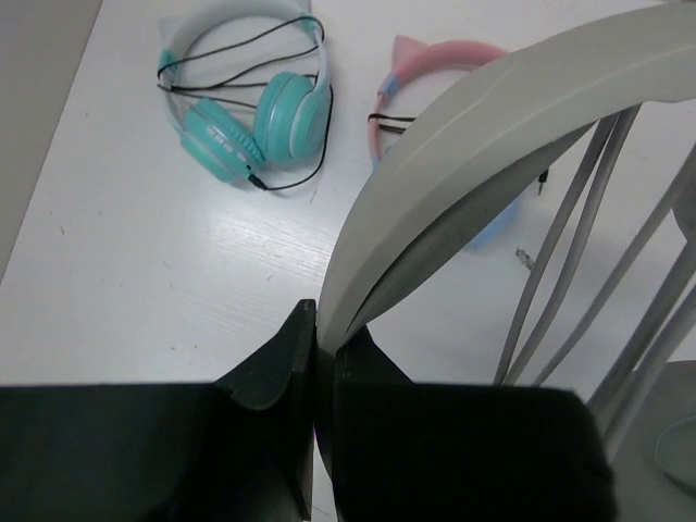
What would the ear cup located at x=219, y=140 measure tip to tip?
A) 8.4 cm B) 28.9 cm C) 15.5 cm D) 4.5 cm
A
Tell me how far it is between the headphones located at x=294, y=109 and the ear cup located at x=219, y=140.
A) 14.5 cm B) 27.9 cm C) 7.5 cm D) 3.9 cm
C
Could a parallel gripper set to 11 cm close around the ear cup located at x=219, y=140?
A) Yes B) No
A
